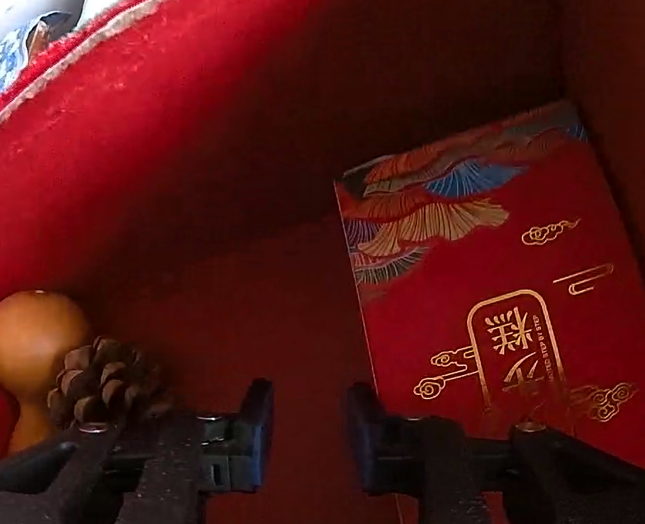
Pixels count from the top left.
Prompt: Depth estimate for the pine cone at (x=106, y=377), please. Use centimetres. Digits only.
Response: 19.1

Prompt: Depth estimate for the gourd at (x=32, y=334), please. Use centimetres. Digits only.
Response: 21.3

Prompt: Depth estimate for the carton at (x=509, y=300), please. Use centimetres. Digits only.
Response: 14.0

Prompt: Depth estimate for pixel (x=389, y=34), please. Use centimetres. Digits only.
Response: 12.2

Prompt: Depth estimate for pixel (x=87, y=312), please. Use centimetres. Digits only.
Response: 25.7

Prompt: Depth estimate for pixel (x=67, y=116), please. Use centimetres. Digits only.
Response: 13.2

